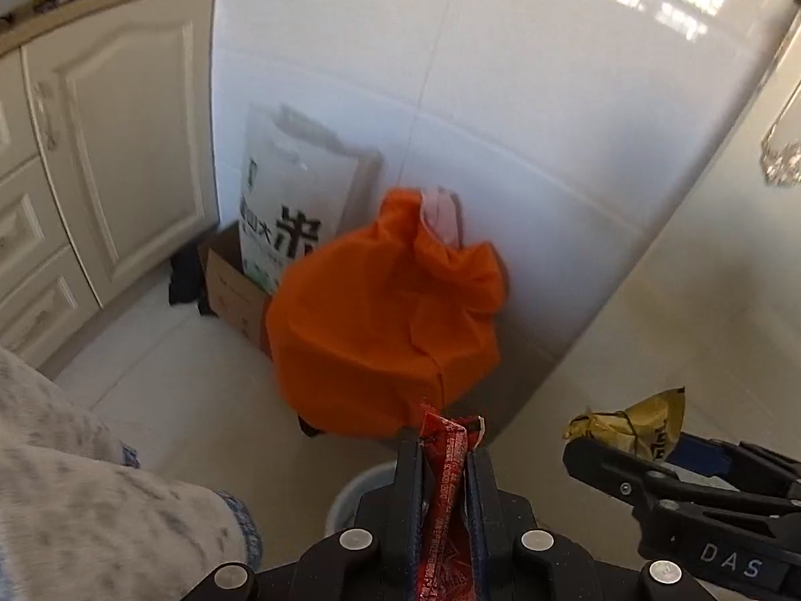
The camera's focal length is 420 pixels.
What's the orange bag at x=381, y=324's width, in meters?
0.379 m
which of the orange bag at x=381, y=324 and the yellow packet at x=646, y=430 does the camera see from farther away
Looks like the orange bag.
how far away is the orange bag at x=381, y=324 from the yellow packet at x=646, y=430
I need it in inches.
Estimated: 18.8 in.
